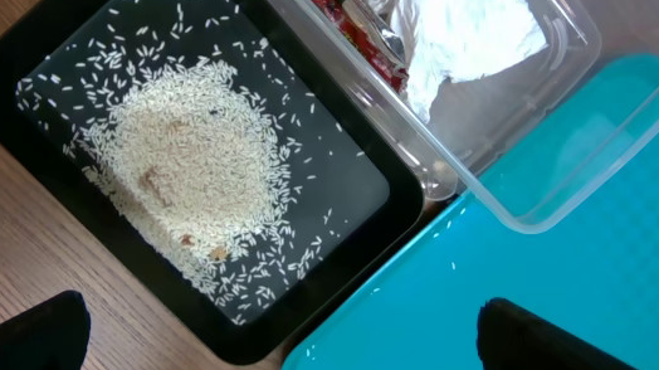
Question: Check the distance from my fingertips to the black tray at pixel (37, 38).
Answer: The black tray at pixel (37, 38) is 27.1 cm away.

